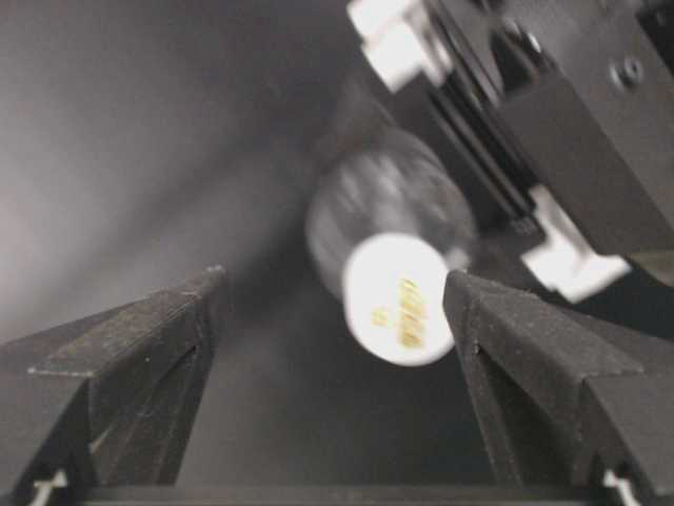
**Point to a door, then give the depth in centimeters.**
no door visible

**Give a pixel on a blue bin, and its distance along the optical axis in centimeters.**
not visible

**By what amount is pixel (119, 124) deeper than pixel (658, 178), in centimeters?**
19.0 cm

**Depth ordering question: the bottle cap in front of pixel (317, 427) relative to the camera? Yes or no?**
yes

